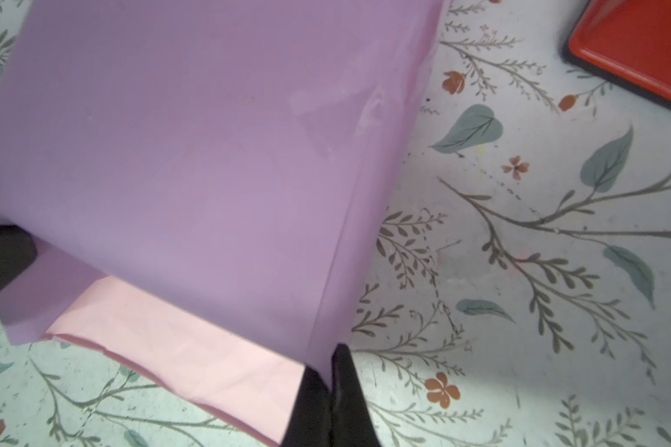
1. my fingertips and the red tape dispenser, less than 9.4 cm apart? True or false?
false
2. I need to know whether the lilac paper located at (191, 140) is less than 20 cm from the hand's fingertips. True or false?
true
